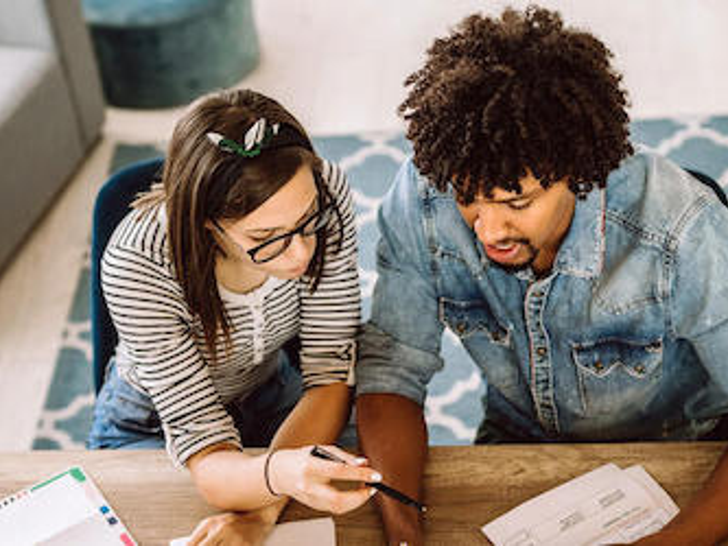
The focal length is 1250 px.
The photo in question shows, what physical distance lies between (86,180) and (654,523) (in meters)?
2.41

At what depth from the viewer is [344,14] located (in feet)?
14.0

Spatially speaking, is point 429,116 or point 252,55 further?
point 252,55

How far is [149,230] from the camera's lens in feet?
5.38

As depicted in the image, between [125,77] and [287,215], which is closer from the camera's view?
[287,215]

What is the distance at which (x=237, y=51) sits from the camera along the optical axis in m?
3.83

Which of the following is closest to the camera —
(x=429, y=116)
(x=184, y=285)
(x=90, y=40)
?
(x=429, y=116)

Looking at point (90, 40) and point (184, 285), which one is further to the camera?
point (90, 40)

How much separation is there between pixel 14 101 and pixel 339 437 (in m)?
1.74

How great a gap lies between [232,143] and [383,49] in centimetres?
262

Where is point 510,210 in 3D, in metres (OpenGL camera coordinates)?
(0.17, 0.07, -1.43)

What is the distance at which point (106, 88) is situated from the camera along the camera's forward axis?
3.81 m

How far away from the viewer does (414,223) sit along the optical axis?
1623mm

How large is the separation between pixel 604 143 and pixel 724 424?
590 mm

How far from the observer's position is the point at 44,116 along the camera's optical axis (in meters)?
3.32

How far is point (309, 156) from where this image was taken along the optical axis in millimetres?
1585

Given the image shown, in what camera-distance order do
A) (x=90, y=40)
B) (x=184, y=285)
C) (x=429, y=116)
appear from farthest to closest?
(x=90, y=40), (x=184, y=285), (x=429, y=116)

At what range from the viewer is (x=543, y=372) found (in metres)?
1.69

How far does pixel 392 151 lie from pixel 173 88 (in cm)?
72

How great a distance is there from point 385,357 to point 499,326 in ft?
0.52

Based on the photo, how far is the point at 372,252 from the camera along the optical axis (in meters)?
3.17

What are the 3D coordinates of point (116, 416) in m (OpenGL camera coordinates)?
(-0.38, -0.22, -1.93)

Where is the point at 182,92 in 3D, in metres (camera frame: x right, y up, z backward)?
(-0.54, 0.54, -3.78)
